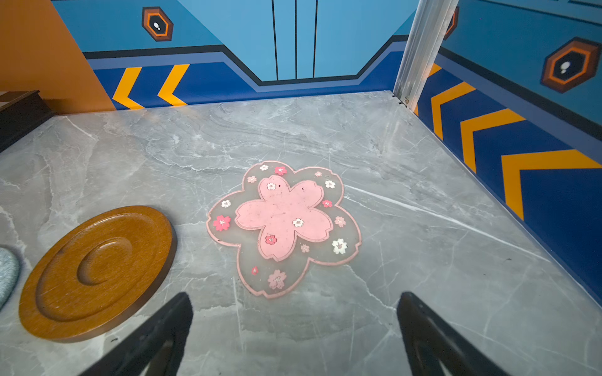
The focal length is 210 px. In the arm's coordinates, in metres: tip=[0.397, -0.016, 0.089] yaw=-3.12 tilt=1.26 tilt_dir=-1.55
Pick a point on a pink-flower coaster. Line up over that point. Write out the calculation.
Pink-flower coaster: pixel (285, 221)
Going straight down, the gripper lands at: (297, 344)
Error right in the image ≈ -0.012 m
Error up in the image ≈ 0.097 m
Image right, in the arm's axes = (cos(yaw), sin(yaw)) = (cos(-3.12), sin(-3.12)) = (-1.000, -0.022)
Image up, in the arm's axes = (-sin(yaw), cos(yaw)) = (0.022, -1.000)
Move = error right · image right + error up · image up = -0.012 · (-1.000, -0.022) + 0.097 · (0.022, -1.000) = (0.014, -0.097) m
Target = tip + move = (0.397, -0.016) + (0.014, -0.097) = (0.411, -0.113) m
Distance to move = √(0.014² + (-0.097)²) = 0.098 m
Lined up already (within 0.02 m)? 0.098 ≥ 0.02, so no
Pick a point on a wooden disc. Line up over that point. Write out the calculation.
Wooden disc: pixel (103, 269)
Going straight down, the gripper lands at: (297, 344)
Error right in the image ≈ -0.171 m
Error up in the image ≈ 0.050 m
Image right, in the arm's axes = (cos(yaw), sin(yaw)) = (cos(-3.12), sin(-3.12)) = (-1.000, -0.022)
Image up, in the arm's axes = (-sin(yaw), cos(yaw)) = (0.022, -1.000)
Move = error right · image right + error up · image up = -0.171 · (-1.000, -0.022) + 0.050 · (0.022, -1.000) = (0.172, -0.046) m
Target = tip + move = (0.397, -0.016) + (0.172, -0.046) = (0.569, -0.062) m
Distance to move = √(0.172² + (-0.046)²) = 0.178 m
Lined up already (within 0.02 m)? 0.178 ≥ 0.02, so no
